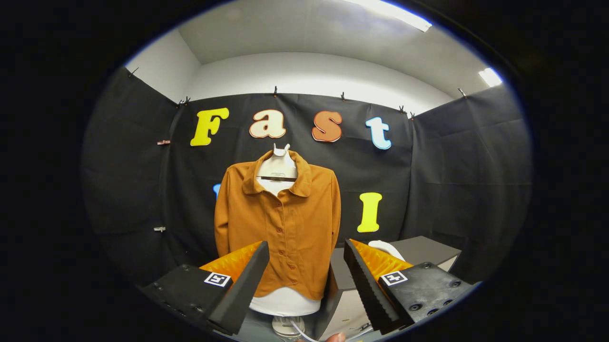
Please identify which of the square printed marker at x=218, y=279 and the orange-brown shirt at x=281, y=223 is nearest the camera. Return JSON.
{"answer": "square printed marker"}
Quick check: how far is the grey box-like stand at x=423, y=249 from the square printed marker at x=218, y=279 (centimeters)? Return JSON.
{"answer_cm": 70.8}
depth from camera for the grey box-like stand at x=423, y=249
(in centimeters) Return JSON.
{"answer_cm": 44.3}
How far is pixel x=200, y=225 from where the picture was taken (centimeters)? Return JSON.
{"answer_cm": 75.7}
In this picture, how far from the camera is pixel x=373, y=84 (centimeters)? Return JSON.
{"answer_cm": 105.3}
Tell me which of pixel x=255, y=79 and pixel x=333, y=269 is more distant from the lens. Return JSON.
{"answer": "pixel x=255, y=79"}
